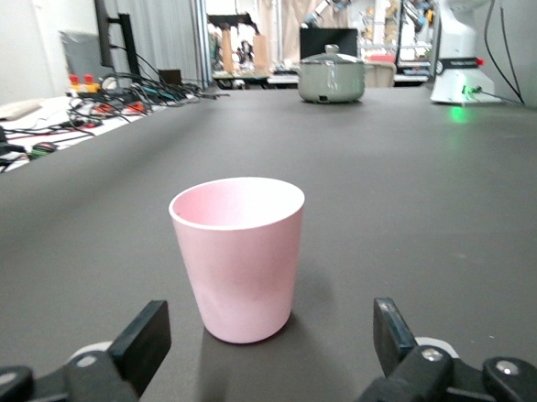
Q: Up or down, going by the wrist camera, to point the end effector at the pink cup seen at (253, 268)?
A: up
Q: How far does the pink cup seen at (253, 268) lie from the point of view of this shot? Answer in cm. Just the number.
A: 18.0
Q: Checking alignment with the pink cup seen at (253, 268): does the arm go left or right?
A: left
